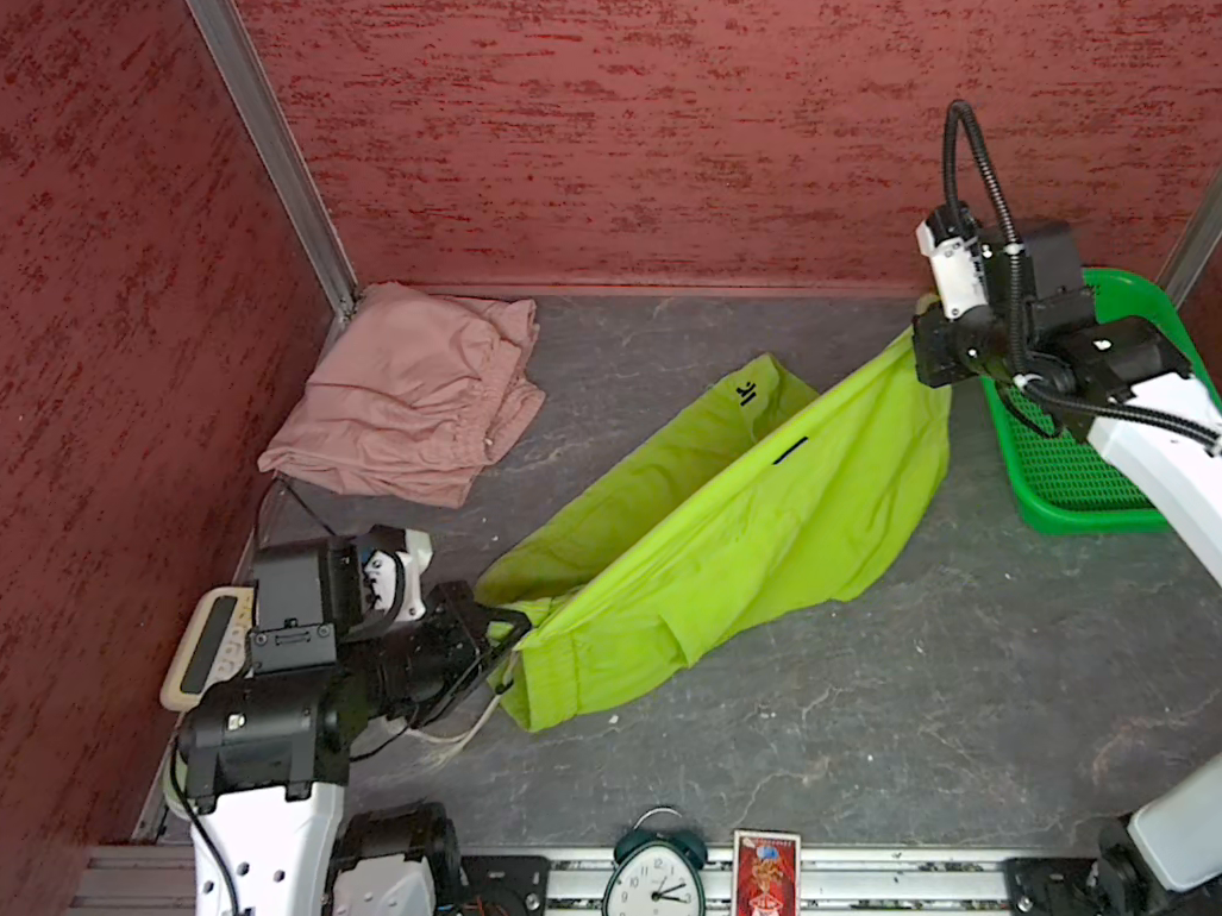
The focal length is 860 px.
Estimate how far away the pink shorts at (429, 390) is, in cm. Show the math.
True span ≈ 30.0 cm
Edges: (316, 370), (542, 411)
Span in the image = sqrt((542 - 316)^2 + (411 - 370)^2) = 230 px
Depth = focal length * true span / span in the image = 860 * 30.0 / 230 = 112.2 cm
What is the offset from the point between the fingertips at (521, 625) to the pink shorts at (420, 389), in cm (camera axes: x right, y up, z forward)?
-21.1, 19.1, 36.4
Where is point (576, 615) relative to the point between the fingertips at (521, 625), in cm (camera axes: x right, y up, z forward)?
4.9, 1.2, -1.6
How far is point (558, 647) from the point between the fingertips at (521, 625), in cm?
8.0
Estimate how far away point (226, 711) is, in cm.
47.4
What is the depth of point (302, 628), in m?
0.532
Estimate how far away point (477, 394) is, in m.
1.075
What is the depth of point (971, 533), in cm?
100.1
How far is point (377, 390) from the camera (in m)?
1.092
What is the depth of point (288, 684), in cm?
48.4
